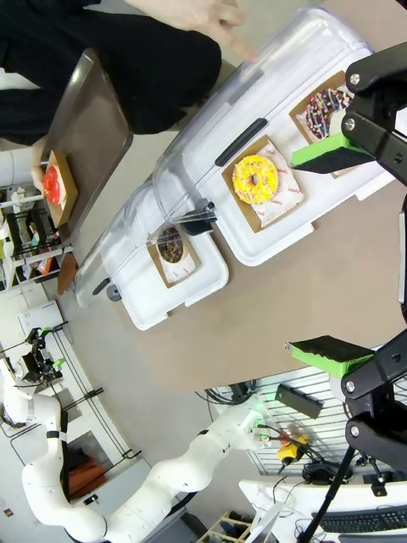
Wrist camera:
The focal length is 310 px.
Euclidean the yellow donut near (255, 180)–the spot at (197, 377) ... 598 mm
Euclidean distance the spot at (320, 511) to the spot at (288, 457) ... 353 mm
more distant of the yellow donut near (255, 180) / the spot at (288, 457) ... the spot at (288, 457)
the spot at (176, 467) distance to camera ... 715 mm
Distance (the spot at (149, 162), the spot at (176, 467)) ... 1850 mm
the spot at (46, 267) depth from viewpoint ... 3101 mm
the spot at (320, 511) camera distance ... 491 mm
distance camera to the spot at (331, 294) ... 560 mm
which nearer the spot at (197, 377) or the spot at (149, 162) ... the spot at (197, 377)
